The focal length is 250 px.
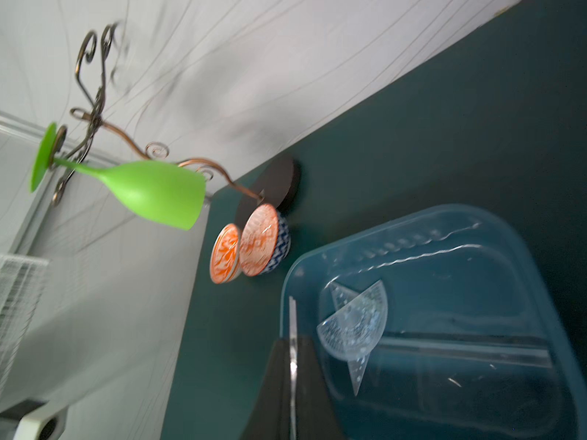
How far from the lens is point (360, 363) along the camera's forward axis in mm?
287

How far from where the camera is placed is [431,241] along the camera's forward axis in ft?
0.872

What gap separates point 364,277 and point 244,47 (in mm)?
362

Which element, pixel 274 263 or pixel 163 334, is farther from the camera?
pixel 163 334

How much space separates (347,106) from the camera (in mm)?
437

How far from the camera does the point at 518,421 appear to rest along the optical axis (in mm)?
191

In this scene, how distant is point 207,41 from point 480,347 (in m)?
0.486

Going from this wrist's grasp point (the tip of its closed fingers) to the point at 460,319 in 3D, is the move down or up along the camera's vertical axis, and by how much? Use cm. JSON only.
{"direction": "down", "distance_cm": 3.4}

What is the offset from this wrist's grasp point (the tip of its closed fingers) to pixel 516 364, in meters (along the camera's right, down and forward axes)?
(0.170, 0.053, 0.105)

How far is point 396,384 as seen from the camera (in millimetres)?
256

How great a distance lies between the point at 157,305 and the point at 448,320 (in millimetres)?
708

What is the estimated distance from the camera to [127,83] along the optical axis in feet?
1.476

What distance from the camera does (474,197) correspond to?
0.836 feet

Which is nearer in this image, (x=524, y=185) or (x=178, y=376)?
(x=524, y=185)

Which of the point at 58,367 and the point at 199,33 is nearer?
the point at 199,33

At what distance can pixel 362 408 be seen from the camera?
27.3cm

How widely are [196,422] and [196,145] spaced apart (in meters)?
0.563

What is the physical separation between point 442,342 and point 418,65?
0.342m

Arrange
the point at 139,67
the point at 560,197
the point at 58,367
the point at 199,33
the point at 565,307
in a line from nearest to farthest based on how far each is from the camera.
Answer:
the point at 565,307
the point at 560,197
the point at 199,33
the point at 139,67
the point at 58,367

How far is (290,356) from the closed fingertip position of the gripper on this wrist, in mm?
13

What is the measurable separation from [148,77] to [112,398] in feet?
2.278

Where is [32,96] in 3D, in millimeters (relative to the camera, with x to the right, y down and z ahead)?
(-570, -250, 499)

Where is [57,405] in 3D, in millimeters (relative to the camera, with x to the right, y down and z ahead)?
(-235, 172, 233)

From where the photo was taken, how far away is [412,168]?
0.314 m

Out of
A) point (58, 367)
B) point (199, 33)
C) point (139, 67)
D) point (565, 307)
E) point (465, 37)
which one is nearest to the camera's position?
point (565, 307)

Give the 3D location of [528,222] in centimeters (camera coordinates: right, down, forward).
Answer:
(19.7, 0.1, 22.0)

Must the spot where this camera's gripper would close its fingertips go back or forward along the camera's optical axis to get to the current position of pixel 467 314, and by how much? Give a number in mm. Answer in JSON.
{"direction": "forward", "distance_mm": 135}
